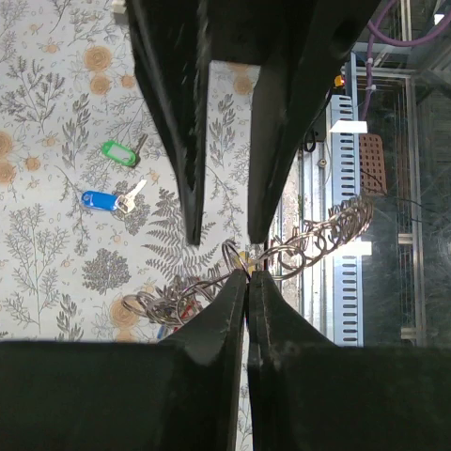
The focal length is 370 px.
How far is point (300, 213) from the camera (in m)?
0.507
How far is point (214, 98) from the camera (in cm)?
52.1
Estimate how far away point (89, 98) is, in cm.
50.9
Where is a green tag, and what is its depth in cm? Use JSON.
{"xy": [117, 152], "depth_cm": 49.7}
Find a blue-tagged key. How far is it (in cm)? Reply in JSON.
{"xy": [101, 201], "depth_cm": 48.0}
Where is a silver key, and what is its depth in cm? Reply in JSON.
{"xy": [126, 204], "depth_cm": 49.2}
